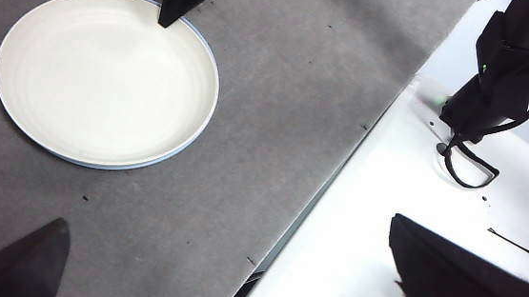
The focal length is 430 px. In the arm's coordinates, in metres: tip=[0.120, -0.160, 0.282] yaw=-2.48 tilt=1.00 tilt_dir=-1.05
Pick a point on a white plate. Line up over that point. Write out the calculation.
White plate: pixel (112, 89)
Going straight down, the gripper lands: below the image
Gap right in the image ≈ -0.073 m
Gap up in the image ≈ 0.241 m
Image right, in the arm's axes = (cos(yaw), sin(yaw)) = (cos(-2.48), sin(-2.48)) = (-0.789, -0.614)
Image up, in the arm's axes = (-sin(yaw), cos(yaw)) = (0.614, -0.789)
Move = gap right × image right + gap up × image up = -0.073 × (-0.789, -0.614) + 0.241 × (0.614, -0.789) = (0.206, -0.145) m
Target = tip + move = (0.120, -0.160) + (0.206, -0.145) = (0.326, -0.305) m
Length of the move = √(0.206² + (-0.145)²) = 0.252 m
Lined up to begin with (within 0.02 m)? 0.252 ≥ 0.02, so no
